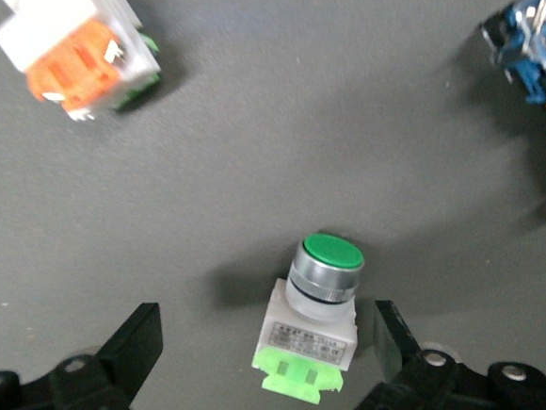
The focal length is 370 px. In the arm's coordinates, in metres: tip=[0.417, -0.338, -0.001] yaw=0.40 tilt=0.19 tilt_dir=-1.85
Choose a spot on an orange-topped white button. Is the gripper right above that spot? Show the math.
Orange-topped white button: at (77, 47)
Where the gripper would land: (269, 325)
Error right in the image ≈ -0.057 m
Error up in the image ≈ 0.117 m
Image right, in the arm's axes = (cos(yaw), sin(yaw)) = (cos(0.40), sin(0.40)) = (0.921, 0.389)
Image up, in the arm's axes = (-sin(yaw), cos(yaw)) = (-0.389, 0.921)
Move = error right × image right + error up × image up = -0.057 × (0.921, 0.389) + 0.117 × (-0.389, 0.921) = (-0.098, 0.086) m
Goal = tip + move = (0.417, -0.338) + (-0.098, 0.086) = (0.319, -0.252) m
Length of the move = √((-0.098)² + 0.086²) = 0.130 m
Lined up (within 0.02 m)? 0.130 ≥ 0.02, so no
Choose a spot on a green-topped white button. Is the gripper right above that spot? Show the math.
Green-topped white button: at (313, 319)
Where the gripper would land: (269, 325)
Error right in the image ≈ 0.021 m
Error up in the image ≈ 0.017 m
Image right, in the arm's axes = (cos(yaw), sin(yaw)) = (cos(0.40), sin(0.40)) = (0.921, 0.389)
Image up, in the arm's axes = (-sin(yaw), cos(yaw)) = (-0.389, 0.921)
Move = error right × image right + error up × image up = 0.021 × (0.921, 0.389) + 0.017 × (-0.389, 0.921) = (0.013, 0.024) m
Goal = tip + move = (0.417, -0.338) + (0.013, 0.024) = (0.430, -0.314) m
Length of the move = √(0.013² + 0.024²) = 0.027 m
Lined up (within 0.02 m)? 0.027 ≥ 0.02, so no
